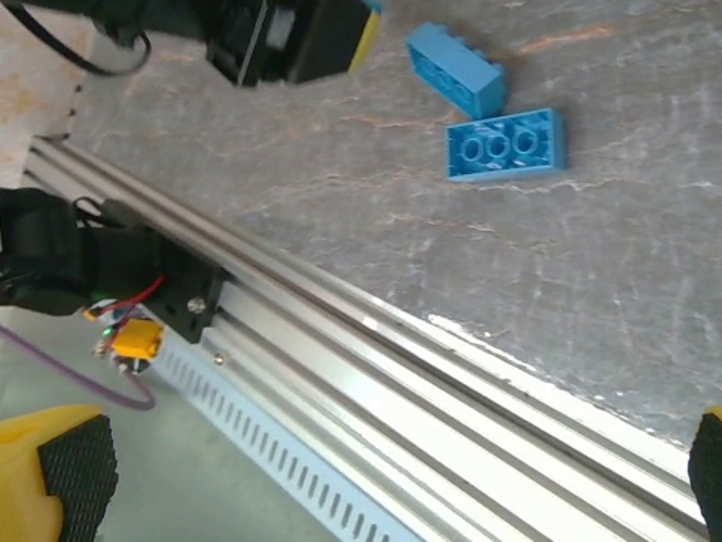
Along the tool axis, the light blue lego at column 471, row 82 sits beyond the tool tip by 25.0cm.
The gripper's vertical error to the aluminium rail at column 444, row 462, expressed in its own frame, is 21.4cm down.
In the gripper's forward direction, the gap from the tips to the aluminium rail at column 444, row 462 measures 17.9cm.
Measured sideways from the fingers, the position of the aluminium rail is 2.7cm to the right.
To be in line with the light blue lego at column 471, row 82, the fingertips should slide 3.9cm to the right.
